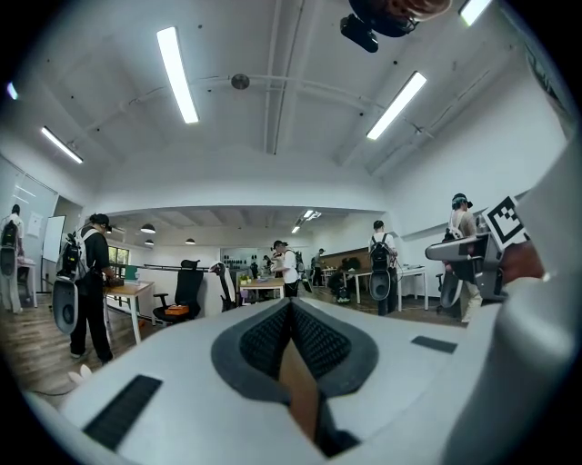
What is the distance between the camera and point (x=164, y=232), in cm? 470.6
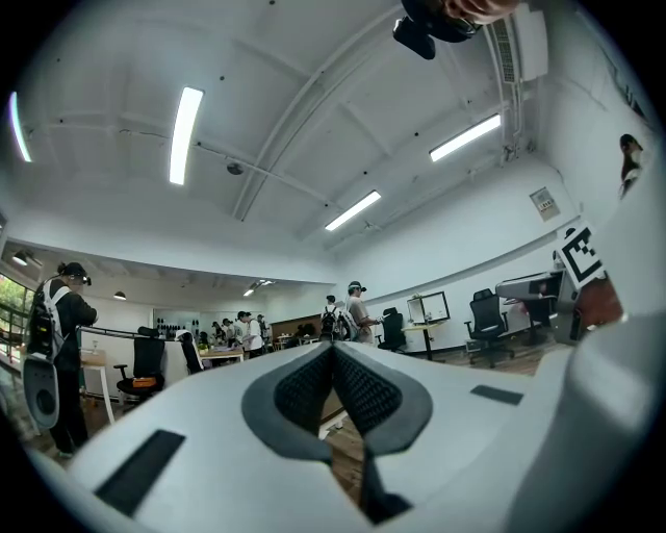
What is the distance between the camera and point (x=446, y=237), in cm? 271.2
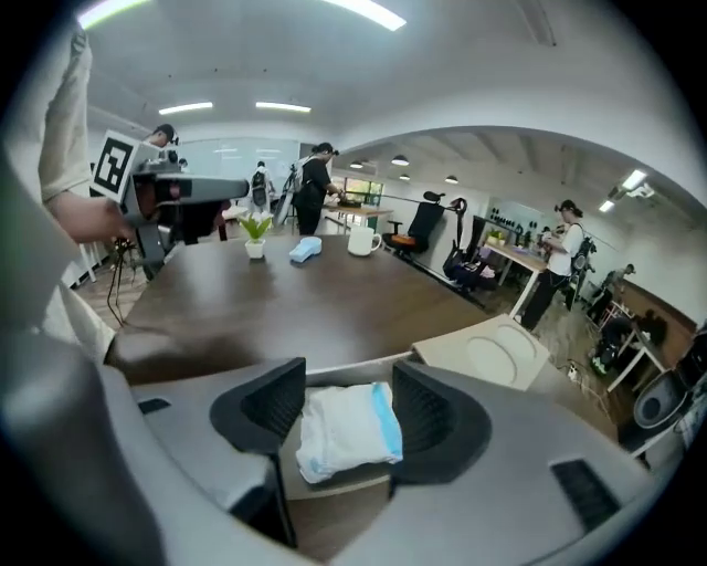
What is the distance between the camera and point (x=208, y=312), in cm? 25.4
